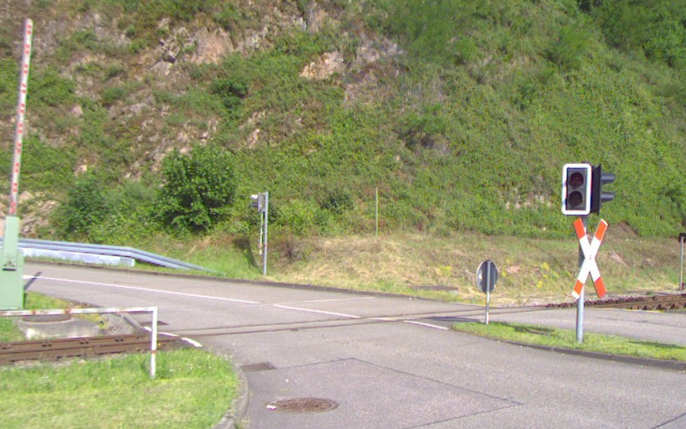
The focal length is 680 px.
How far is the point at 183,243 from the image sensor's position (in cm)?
2616

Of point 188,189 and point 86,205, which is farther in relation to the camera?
point 86,205

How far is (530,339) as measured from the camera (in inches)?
419

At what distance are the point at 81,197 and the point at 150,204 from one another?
2.96 metres

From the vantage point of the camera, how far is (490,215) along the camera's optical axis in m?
29.3

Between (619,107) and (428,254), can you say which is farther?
(619,107)

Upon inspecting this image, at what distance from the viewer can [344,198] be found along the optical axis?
27626 mm

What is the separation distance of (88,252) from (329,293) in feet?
37.2

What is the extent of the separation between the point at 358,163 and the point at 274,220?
603cm

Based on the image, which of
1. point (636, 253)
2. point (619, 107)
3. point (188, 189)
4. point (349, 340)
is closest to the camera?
point (349, 340)

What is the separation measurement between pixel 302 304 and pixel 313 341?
6077mm

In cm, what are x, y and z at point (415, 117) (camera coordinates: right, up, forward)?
(336, 428, 3145)

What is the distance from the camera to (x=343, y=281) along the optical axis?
69.2 feet

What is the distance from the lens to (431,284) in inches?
822

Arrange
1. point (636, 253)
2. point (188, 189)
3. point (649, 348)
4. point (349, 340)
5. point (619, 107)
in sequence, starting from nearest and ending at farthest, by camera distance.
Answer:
point (649, 348) < point (349, 340) < point (188, 189) < point (636, 253) < point (619, 107)

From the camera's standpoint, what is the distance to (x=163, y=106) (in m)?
33.9

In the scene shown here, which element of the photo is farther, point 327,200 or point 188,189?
point 327,200

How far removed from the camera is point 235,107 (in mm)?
34137

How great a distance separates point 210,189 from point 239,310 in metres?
11.6

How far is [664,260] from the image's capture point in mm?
30772

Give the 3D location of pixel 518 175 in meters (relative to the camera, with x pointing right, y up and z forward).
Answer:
(8.42, 1.79, 32.39)

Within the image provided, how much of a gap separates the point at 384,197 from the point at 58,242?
41.6 feet

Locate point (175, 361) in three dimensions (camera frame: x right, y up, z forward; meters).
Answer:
(-2.16, -1.83, 8.90)
